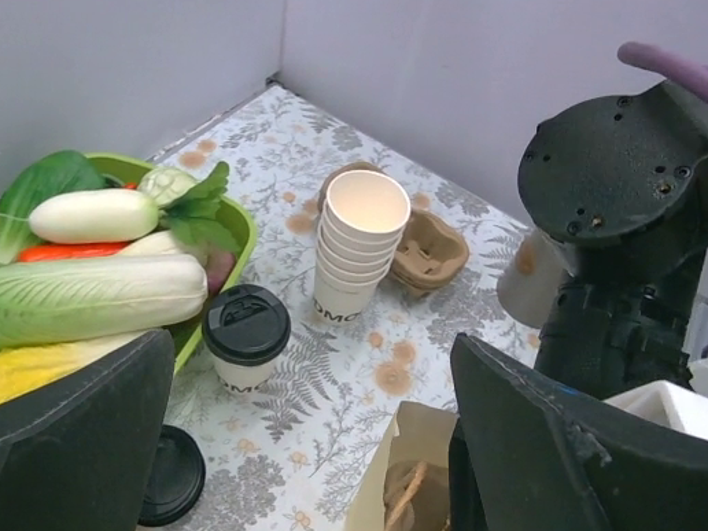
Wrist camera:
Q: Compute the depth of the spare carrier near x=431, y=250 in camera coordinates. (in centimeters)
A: ~74.8 centimeters
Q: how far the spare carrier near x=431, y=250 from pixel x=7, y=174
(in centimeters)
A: ~54.0 centimeters
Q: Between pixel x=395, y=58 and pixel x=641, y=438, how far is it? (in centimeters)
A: ~86.7 centimeters
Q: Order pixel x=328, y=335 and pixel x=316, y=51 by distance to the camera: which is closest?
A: pixel x=328, y=335
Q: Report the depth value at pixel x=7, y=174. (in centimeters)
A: ~60.8 centimeters
